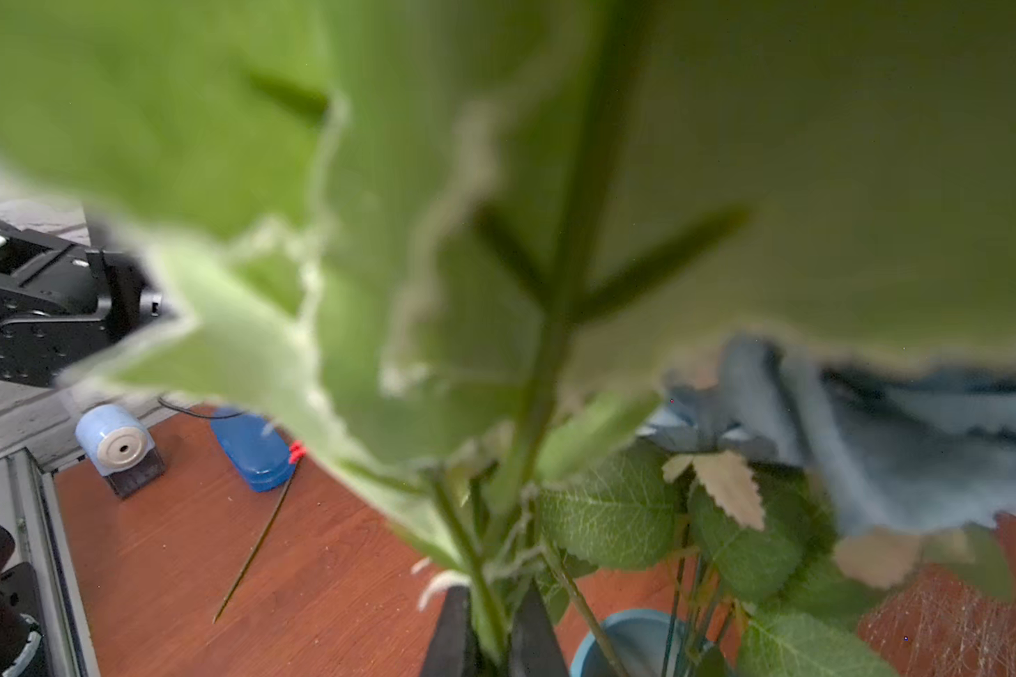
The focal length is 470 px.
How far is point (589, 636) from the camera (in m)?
0.27
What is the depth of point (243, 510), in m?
0.54
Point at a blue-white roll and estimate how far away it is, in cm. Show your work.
Position in the image: (116, 439)
Edges: (94, 408), (132, 466)
Apparent span = √((132 - 94)² + (466 - 408)²) = 69 px
True span ≈ 7.6 cm
Distance from the camera = focal length · true span / apparent span = 470 · 7.6 / 69 = 51.8 cm
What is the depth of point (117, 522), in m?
0.53
